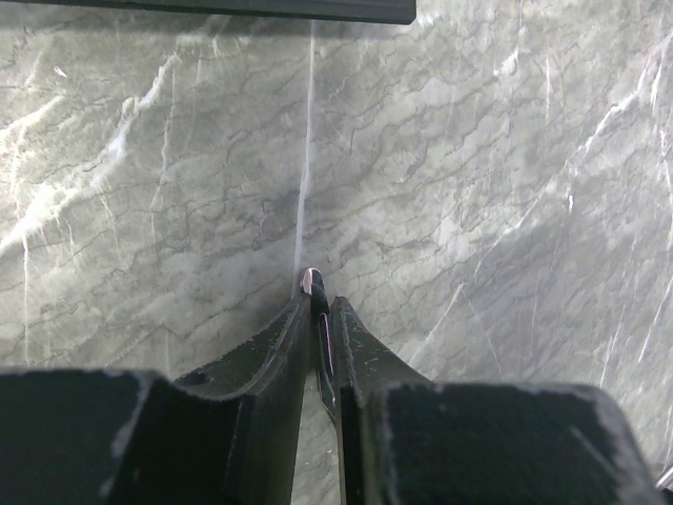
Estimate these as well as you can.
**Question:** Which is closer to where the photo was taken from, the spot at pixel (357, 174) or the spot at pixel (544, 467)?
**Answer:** the spot at pixel (544, 467)

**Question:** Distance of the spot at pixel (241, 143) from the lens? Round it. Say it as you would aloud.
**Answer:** five inches

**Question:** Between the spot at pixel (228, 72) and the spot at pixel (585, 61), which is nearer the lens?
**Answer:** the spot at pixel (228, 72)

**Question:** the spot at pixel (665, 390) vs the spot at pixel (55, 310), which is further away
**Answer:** the spot at pixel (665, 390)

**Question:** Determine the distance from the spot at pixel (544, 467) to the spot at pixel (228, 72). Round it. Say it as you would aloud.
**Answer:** five inches

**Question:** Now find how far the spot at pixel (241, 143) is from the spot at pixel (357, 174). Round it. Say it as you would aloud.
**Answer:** two inches

